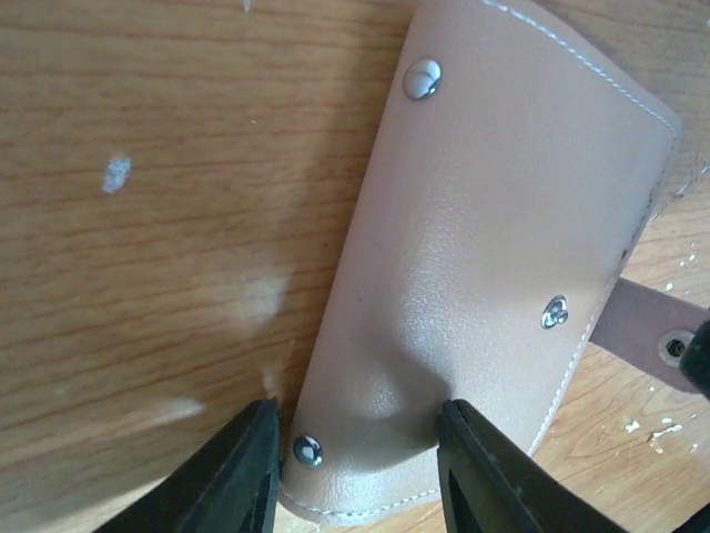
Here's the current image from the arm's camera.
Operator: For this image, determine the depth of the surface at (144, 269).
[A] 7 mm [B] 34 mm [C] 16 mm [D] 75 mm
Robot: D
Operator: Ranking the surface at (513, 332) and the surface at (180, 272) by distance from the camera, which comes out farther?
[A] the surface at (513, 332) [B] the surface at (180, 272)
Robot: A
Operator: Which sits closer to the camera, the surface at (285, 376) or the surface at (467, 73), in this frame?
[A] the surface at (285, 376) [B] the surface at (467, 73)
Robot: B
Operator: The surface at (465, 178) is how far from the camera?
[A] 43 mm [B] 78 mm
Robot: B
